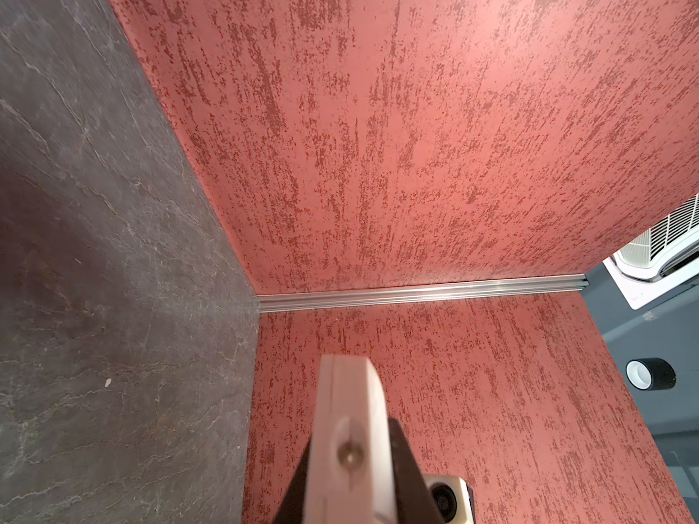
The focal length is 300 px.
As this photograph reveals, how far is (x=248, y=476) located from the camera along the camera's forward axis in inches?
25.74

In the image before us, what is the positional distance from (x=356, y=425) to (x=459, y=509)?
19.8 centimetres

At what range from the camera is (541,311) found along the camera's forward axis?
33.84 inches

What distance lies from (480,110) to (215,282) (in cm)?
46.6

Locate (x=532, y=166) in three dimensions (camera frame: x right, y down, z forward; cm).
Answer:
(31.2, -15.1, 51.1)

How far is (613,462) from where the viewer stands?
26.52 inches

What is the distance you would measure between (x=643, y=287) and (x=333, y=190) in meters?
2.247

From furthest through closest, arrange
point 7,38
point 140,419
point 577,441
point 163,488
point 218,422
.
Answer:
1. point 577,441
2. point 218,422
3. point 163,488
4. point 140,419
5. point 7,38

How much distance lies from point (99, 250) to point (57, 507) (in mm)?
171

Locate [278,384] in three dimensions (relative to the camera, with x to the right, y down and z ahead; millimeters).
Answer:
(-174, 281, 750)

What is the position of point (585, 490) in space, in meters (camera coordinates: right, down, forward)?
(0.514, 0.465, 0.647)

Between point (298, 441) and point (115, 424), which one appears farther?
point (298, 441)

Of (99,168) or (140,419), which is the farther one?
(140,419)

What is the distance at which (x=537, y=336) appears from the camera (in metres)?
0.822

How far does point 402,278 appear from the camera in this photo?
2.669 ft

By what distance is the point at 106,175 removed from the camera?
270 millimetres

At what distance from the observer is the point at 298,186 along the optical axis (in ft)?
1.695

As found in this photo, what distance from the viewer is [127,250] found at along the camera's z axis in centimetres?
29.2

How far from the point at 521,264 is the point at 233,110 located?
74.8cm

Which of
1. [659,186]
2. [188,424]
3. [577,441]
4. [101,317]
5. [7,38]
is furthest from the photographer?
[577,441]

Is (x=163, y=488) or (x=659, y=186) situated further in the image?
(x=659, y=186)

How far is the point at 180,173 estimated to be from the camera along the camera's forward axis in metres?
0.401

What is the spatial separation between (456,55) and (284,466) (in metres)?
0.763
